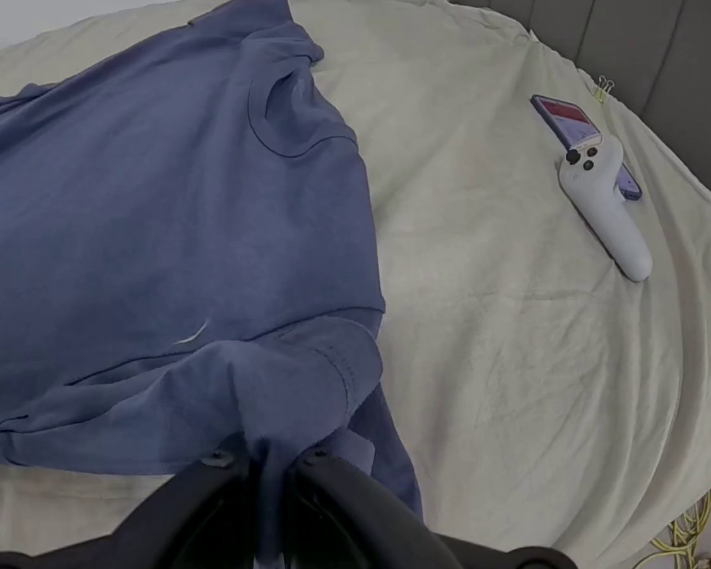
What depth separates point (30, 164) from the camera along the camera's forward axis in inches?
8.27

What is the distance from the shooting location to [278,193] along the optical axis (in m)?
0.214

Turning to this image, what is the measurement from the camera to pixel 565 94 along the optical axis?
15.52 inches

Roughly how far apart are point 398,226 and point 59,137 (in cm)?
31.3

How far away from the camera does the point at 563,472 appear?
148 mm

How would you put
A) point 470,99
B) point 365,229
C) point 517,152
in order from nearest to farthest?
point 365,229 < point 517,152 < point 470,99

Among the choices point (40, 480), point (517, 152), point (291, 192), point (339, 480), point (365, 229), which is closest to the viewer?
point (339, 480)

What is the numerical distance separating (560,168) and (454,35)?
1.070 ft

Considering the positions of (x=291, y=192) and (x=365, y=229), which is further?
(x=291, y=192)

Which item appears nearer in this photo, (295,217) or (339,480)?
(339,480)

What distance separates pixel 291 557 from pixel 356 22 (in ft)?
2.047

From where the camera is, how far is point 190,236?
0.620 ft

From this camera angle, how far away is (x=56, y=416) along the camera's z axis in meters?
0.116

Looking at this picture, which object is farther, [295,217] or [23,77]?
[23,77]

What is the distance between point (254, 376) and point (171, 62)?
1.326 feet

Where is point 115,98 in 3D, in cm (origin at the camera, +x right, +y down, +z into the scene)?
(-23.5, -19.6, 27.6)

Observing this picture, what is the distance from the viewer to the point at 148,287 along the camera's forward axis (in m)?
0.168

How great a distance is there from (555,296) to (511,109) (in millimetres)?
236

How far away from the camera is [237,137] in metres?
0.240

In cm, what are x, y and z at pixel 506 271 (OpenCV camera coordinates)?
(9.3, -0.7, 21.1)

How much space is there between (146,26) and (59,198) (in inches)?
21.13

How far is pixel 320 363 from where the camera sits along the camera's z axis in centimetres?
11.7

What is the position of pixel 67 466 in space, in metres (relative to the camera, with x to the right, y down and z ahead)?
(-0.120, 0.083, 0.107)
